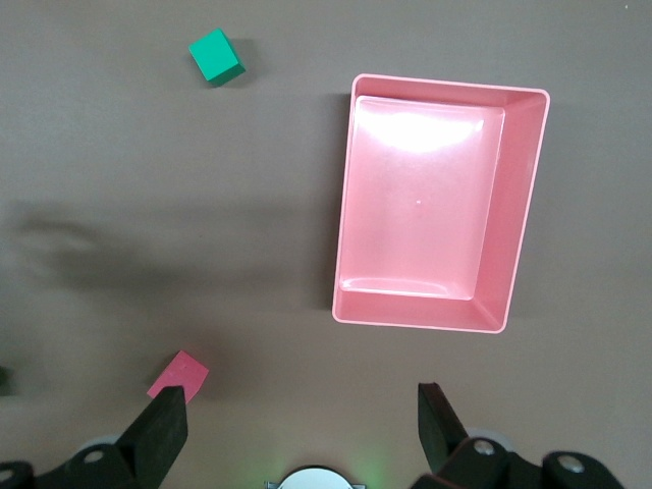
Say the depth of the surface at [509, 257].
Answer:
~54.0 centimetres
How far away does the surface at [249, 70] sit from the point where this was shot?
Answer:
~55.8 centimetres
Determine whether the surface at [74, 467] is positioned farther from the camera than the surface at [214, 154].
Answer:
no
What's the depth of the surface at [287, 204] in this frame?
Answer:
~60.3 centimetres
